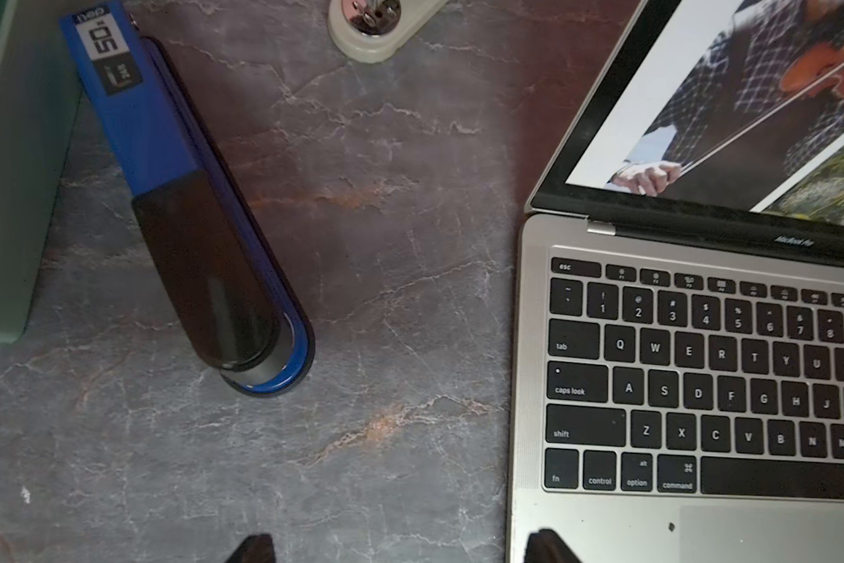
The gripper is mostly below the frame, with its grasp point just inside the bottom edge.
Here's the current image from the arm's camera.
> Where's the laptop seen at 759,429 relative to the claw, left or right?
right
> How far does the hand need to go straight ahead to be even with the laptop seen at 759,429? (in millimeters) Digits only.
103
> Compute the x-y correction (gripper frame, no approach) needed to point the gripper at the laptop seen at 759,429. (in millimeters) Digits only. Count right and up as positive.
181, -58
